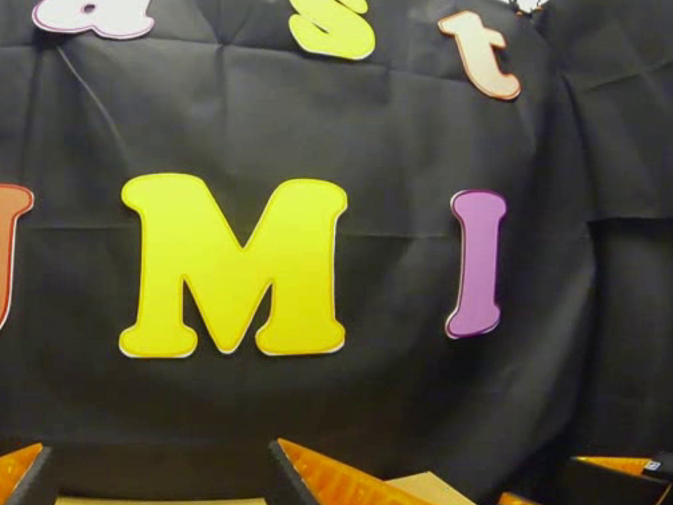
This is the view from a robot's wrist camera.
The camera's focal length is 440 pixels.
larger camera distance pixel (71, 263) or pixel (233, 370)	pixel (233, 370)
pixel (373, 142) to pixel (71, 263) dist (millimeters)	521
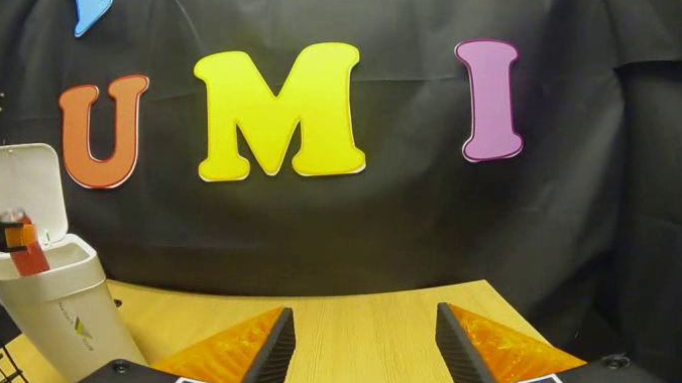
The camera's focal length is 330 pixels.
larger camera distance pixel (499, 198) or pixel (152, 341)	pixel (499, 198)
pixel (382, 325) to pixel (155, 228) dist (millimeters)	581
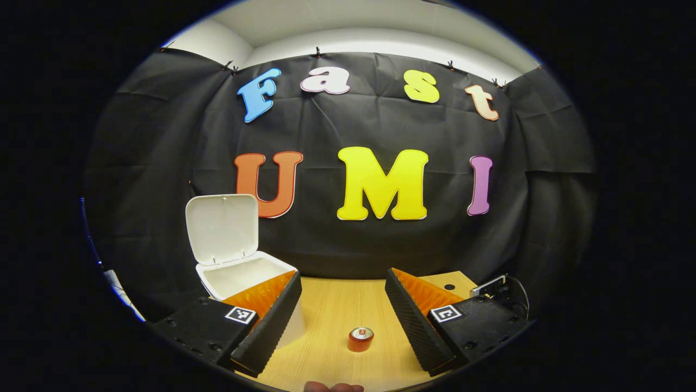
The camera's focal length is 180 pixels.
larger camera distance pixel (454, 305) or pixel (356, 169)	pixel (356, 169)
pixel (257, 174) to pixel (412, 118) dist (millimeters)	681
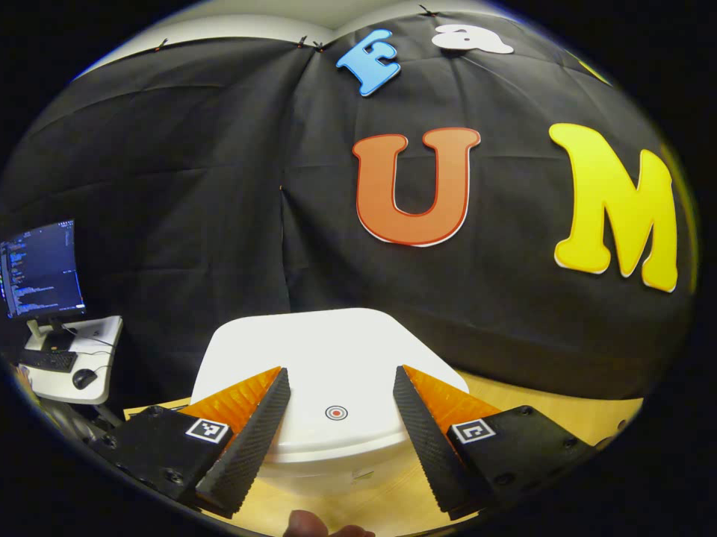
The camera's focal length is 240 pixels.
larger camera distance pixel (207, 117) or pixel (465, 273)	pixel (207, 117)
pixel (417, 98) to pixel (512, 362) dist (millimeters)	687
